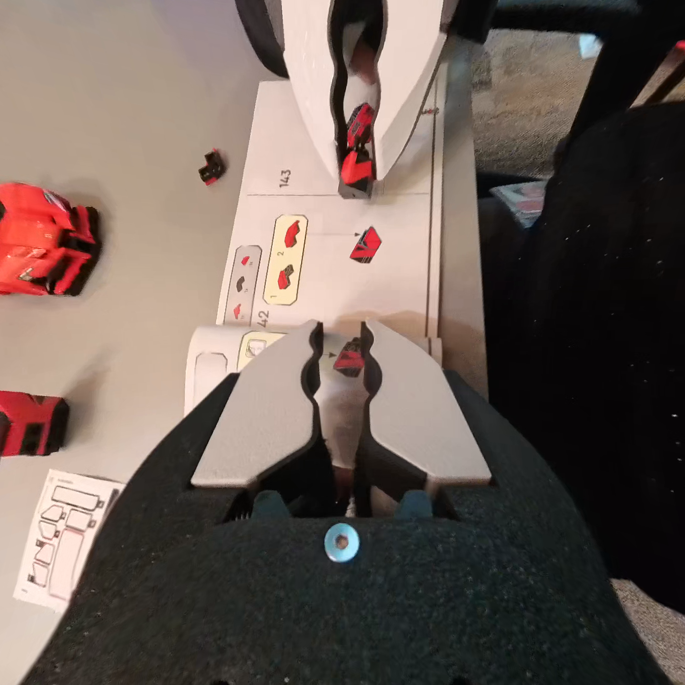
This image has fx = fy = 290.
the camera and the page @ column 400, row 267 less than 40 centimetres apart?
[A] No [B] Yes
[B] Yes

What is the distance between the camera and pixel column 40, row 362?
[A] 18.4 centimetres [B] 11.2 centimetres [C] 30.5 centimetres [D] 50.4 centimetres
[A] 18.4 centimetres

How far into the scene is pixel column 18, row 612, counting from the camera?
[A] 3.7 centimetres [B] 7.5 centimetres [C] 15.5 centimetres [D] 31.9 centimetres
[C] 15.5 centimetres

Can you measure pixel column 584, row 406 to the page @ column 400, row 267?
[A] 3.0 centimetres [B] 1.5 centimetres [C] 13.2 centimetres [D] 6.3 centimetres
[C] 13.2 centimetres

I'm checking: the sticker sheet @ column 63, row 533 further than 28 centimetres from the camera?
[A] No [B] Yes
[A] No

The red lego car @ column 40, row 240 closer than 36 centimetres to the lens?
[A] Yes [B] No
[A] Yes

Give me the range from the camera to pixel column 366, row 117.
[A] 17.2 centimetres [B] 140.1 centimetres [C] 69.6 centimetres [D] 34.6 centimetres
[A] 17.2 centimetres

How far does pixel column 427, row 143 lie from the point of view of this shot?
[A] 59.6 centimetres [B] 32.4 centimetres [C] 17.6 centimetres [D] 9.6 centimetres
[C] 17.6 centimetres

